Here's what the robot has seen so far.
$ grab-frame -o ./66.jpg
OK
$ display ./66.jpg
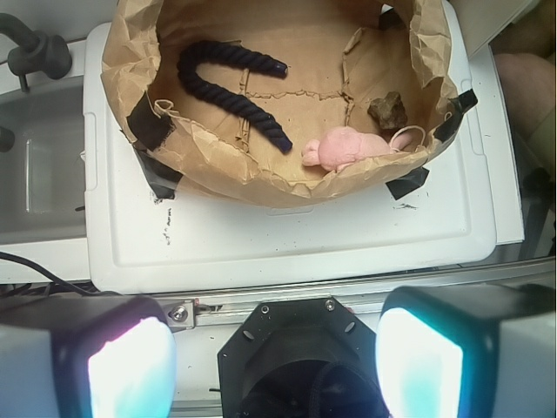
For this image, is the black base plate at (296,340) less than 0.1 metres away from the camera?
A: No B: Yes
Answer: A: No
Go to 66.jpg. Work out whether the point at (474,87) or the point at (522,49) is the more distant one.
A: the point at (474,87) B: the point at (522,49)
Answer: B: the point at (522,49)
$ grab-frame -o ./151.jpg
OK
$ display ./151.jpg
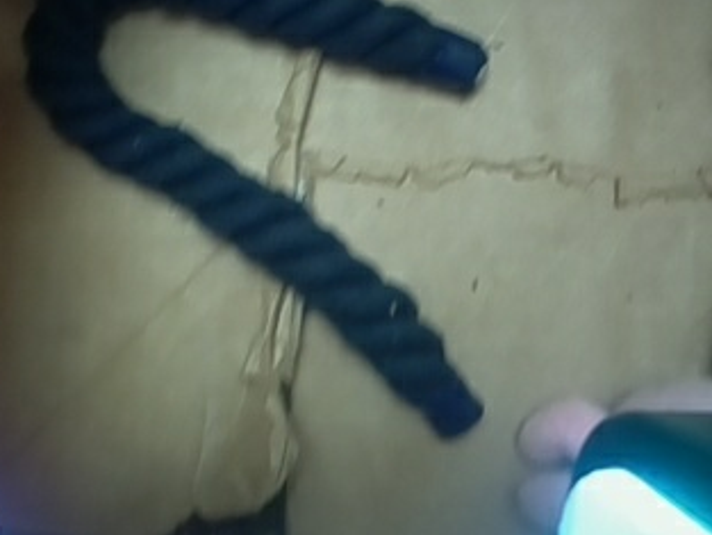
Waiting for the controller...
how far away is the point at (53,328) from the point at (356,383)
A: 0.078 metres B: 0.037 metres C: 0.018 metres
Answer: A: 0.078 metres
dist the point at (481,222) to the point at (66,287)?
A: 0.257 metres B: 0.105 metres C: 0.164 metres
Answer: B: 0.105 metres
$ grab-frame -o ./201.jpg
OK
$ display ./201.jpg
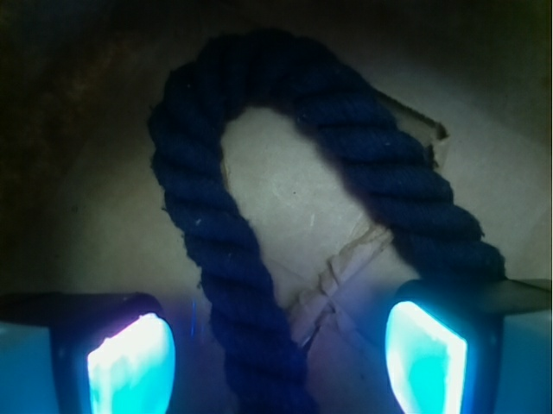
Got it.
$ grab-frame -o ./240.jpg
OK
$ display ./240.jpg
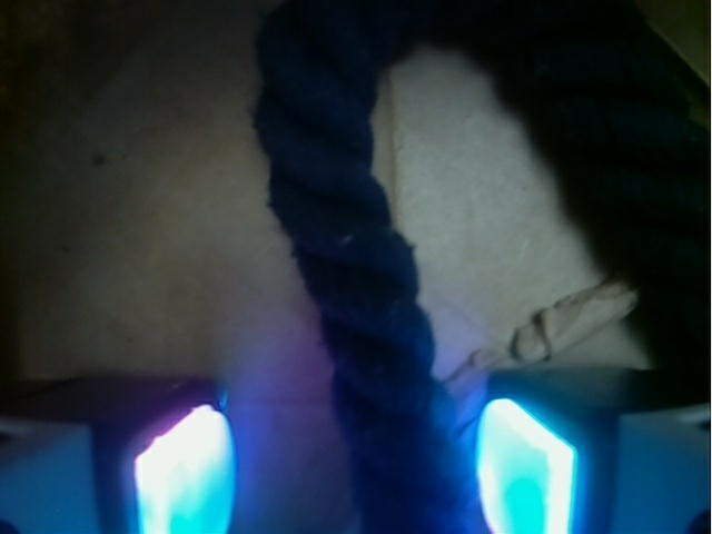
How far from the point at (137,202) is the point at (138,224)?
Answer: 0.006 metres
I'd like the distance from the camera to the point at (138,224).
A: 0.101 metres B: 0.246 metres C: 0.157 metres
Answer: A: 0.101 metres
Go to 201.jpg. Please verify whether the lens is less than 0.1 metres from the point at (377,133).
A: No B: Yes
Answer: B: Yes
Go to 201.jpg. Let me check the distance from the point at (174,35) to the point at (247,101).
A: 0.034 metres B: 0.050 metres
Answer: A: 0.034 metres
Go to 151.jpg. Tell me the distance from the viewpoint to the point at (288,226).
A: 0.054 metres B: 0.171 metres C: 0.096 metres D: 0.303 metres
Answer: B: 0.171 metres
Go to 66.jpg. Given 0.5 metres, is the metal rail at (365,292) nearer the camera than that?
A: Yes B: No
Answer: A: Yes
